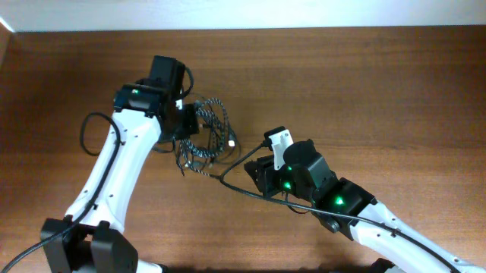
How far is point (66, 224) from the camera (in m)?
0.42
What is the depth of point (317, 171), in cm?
56.3
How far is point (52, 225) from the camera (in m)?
0.42
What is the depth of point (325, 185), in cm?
58.5
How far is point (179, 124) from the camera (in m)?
0.67
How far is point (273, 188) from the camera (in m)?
0.69
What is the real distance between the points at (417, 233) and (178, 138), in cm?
46.4
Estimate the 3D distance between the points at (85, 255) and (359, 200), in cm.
40.8
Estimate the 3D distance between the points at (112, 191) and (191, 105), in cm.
30.4
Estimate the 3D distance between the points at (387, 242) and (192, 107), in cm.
43.2
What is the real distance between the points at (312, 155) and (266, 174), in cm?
12.8
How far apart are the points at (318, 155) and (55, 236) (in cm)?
38.5
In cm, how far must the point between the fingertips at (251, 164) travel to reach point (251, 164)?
4.4
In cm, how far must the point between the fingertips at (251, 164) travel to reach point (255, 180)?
5.7
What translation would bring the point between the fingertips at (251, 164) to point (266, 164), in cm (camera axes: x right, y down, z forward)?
2.8, -0.5, -8.2
